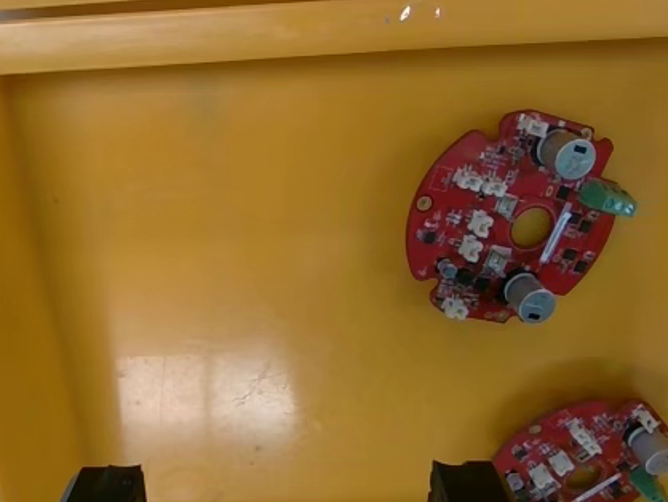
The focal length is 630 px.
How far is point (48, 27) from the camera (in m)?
0.179
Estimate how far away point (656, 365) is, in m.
0.291
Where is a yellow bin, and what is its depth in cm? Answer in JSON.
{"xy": [243, 133], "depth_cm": 25.2}
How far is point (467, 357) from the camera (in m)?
0.287
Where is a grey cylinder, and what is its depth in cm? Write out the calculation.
Position in the image: (566, 155)
Edge pixels: (541, 142), (591, 167)
Size in pixels = √((591 - 541)² + (167 - 142)²) = 56 px
Physical size ≈ 2.0 cm
Depth = focal length · physical size / size in pixels = 630 · 2.0 / 56 = 22.5 cm
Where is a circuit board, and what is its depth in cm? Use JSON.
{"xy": [462, 219], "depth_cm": 25.0}
